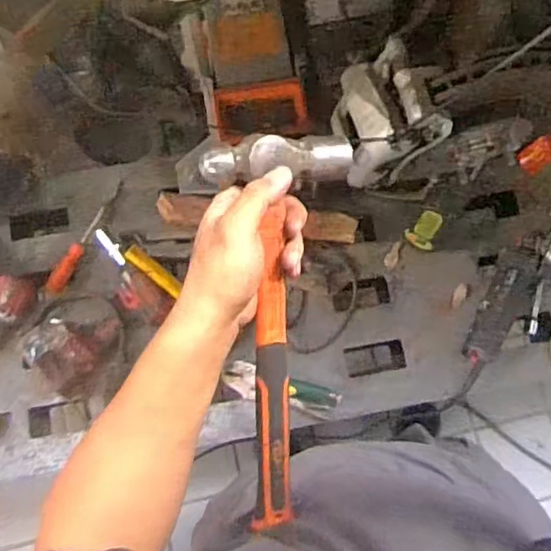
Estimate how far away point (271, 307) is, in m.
0.453
